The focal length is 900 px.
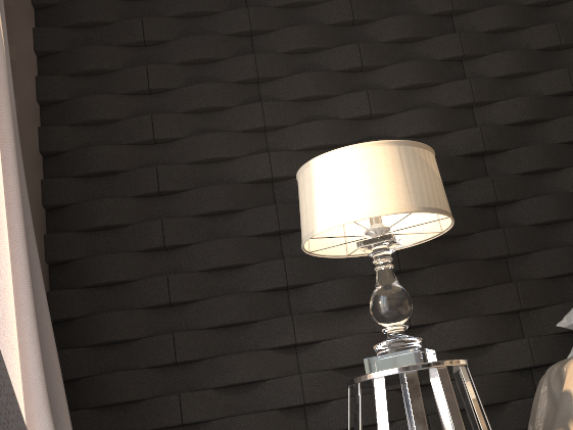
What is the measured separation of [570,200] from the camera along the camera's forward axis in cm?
325

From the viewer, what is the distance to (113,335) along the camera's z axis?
3064 millimetres

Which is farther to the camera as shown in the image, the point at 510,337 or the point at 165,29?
the point at 165,29

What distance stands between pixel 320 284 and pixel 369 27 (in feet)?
3.42

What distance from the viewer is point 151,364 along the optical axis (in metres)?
3.06

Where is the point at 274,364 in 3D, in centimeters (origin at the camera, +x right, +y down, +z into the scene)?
(-4, 50, 308)

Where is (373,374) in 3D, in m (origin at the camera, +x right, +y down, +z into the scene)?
(0.24, 0.43, 2.44)

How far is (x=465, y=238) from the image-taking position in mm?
3220

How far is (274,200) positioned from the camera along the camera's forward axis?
3261mm

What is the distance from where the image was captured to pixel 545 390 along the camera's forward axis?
2914 mm

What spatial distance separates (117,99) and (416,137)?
3.63 ft

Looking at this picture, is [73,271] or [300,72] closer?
[73,271]

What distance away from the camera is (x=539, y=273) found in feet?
10.4

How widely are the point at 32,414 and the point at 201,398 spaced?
2.54 ft

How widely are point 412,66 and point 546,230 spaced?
0.79 meters

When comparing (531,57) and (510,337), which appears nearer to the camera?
(510,337)

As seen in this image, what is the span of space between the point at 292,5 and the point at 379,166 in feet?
3.88

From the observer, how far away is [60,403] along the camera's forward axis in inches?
108

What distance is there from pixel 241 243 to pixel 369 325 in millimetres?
526

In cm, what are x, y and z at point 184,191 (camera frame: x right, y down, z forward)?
(-36, -9, 324)

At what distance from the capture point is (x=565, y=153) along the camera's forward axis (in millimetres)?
3313
